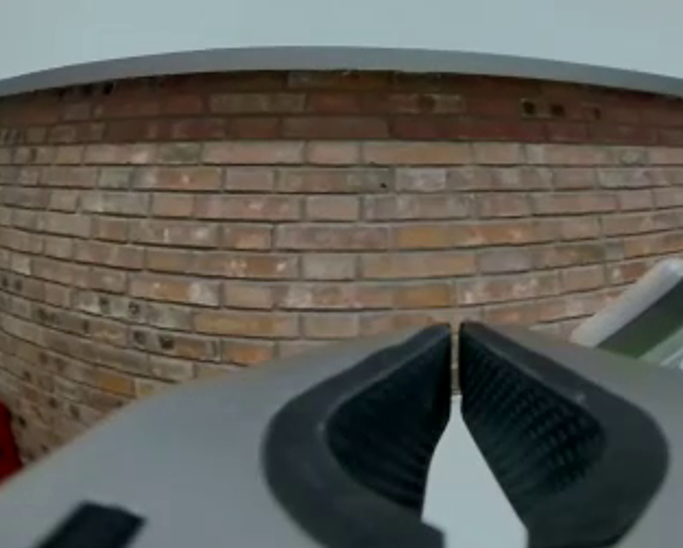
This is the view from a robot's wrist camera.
**Question:** What distance is point x=330, y=16 from the camera at?
**Answer:** 496 mm

**Question:** Let me know the depth of point x=677, y=18.
**Answer:** 353 mm

**Question:** Given point x=622, y=151 and point x=468, y=1, return the one closer to the camera.
**Answer:** point x=468, y=1

**Question:** At what distance from the camera does point x=341, y=280 appear?
**Answer:** 678 mm

**Question:** How far into the scene is point x=426, y=14, counting from the camera?
**Answer:** 466 mm

**Question:** What's the camera depth reading for point x=487, y=55?
**Answer:** 466 mm

**Question:** Could you tell me how far apart point x=468, y=1 and point x=341, y=280 really are?
**Answer:** 613 mm

